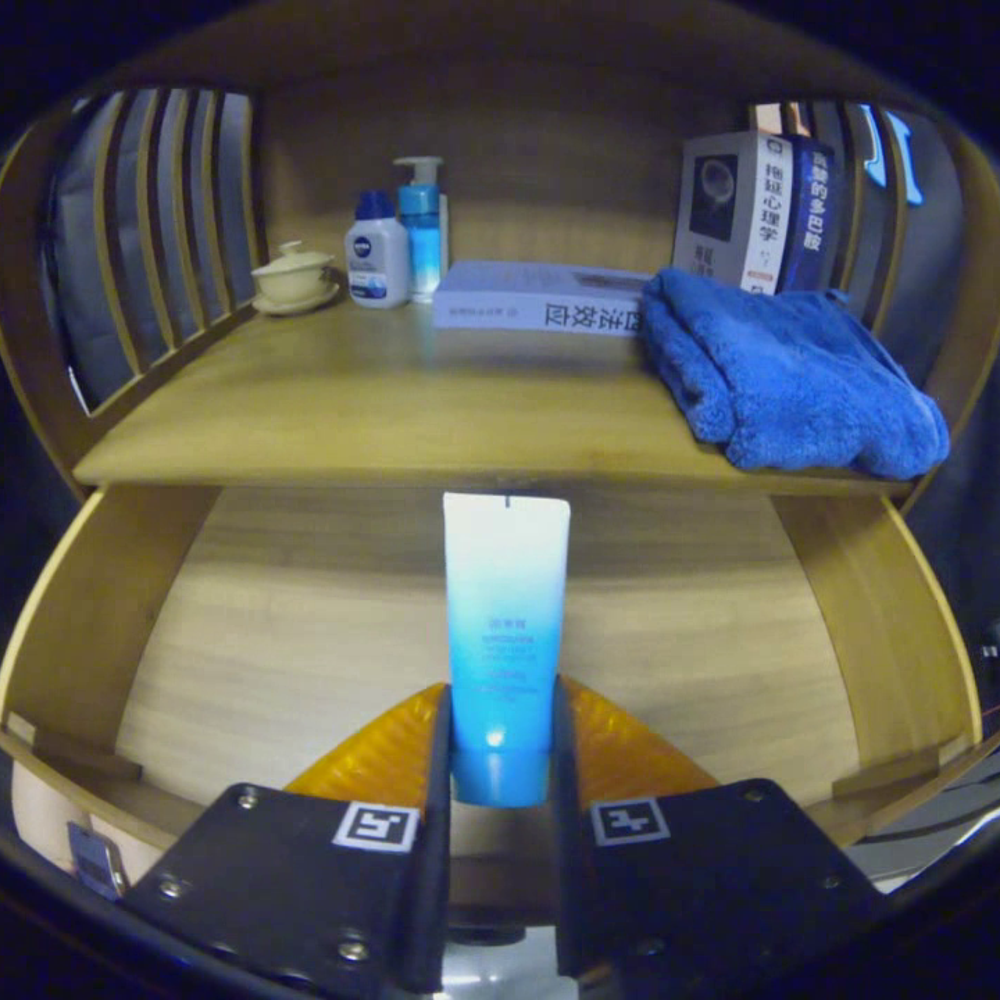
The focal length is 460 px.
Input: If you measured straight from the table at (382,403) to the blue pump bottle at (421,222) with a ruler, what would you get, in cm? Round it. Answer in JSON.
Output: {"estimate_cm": 26}
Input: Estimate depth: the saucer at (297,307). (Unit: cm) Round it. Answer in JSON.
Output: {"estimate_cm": 36}
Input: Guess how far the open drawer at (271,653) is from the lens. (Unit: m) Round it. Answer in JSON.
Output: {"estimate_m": 0.24}
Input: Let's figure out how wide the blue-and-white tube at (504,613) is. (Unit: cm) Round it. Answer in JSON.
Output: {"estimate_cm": 3}
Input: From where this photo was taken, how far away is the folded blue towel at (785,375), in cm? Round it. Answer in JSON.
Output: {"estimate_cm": 17}
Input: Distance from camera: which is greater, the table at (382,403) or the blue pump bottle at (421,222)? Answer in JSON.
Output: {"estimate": "blue pump bottle"}
